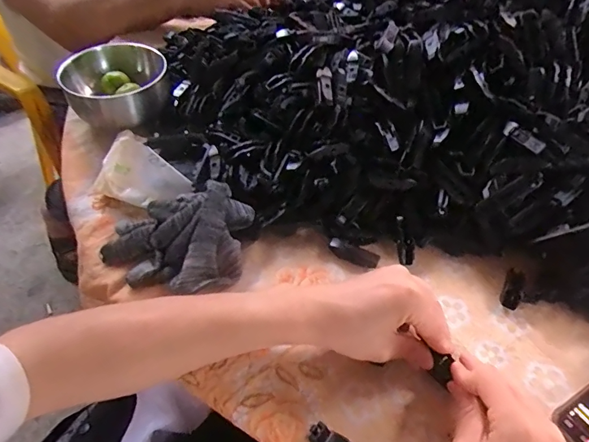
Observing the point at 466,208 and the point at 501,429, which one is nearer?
the point at 501,429

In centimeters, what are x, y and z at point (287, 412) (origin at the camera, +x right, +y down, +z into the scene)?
(-0.6, 15.5, 33.1)

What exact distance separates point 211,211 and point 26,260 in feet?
3.589

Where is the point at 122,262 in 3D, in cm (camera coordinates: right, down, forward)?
(-16.5, 4.0, 39.5)

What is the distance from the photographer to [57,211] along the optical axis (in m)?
1.073

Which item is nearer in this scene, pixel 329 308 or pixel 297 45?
pixel 329 308

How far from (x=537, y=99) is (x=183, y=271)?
38.7 cm

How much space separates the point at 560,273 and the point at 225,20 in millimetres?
527

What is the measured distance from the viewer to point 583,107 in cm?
40.5

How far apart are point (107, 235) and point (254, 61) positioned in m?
0.271

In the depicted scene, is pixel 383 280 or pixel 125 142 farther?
pixel 125 142

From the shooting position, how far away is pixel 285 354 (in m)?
0.363

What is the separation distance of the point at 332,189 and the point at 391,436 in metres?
0.238

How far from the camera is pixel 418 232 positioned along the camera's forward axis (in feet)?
1.439

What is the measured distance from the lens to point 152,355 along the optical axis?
1.002 feet

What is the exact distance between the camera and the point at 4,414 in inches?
10.93

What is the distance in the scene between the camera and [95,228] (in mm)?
422

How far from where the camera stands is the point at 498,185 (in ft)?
1.338

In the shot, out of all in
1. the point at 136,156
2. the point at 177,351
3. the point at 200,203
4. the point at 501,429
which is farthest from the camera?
the point at 136,156

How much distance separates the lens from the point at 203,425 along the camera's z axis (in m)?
0.588

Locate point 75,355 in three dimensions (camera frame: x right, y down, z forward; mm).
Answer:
(-157, 96, 293)

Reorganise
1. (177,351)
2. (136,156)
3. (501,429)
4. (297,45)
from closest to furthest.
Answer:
(501,429), (177,351), (136,156), (297,45)

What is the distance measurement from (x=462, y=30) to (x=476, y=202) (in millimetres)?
189
